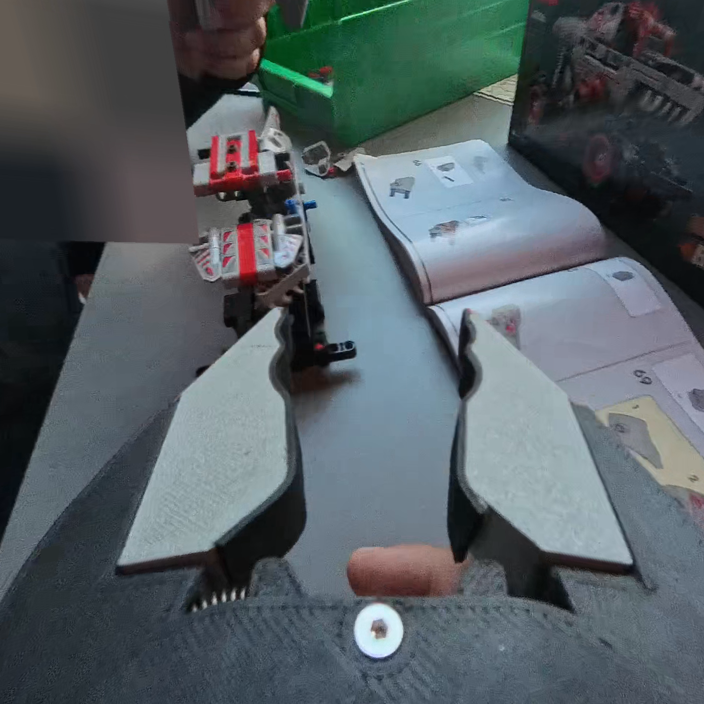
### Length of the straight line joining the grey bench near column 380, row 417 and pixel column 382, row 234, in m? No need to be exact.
About 0.16 m, straight-line.

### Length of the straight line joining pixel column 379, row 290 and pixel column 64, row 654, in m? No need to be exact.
About 0.24 m, straight-line.

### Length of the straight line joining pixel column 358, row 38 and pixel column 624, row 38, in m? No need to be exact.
About 0.20 m, straight-line.

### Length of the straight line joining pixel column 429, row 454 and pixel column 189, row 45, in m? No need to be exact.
About 0.34 m, straight-line.

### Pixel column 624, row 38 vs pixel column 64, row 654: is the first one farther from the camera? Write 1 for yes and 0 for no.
1

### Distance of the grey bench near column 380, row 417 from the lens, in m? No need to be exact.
The depth is 0.21 m.

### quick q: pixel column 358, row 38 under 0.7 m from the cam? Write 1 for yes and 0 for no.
1

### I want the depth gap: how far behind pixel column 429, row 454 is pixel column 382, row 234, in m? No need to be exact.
0.11 m farther.

